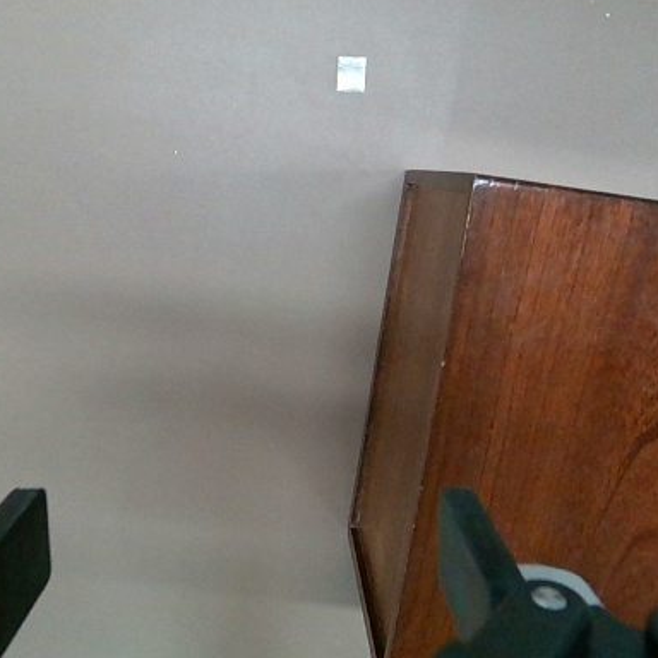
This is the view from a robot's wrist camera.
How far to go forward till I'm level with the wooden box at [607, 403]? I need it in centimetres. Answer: About 23.2 cm.
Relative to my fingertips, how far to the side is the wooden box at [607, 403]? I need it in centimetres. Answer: Right: 20.4 cm.
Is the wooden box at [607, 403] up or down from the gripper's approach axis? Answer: Down.
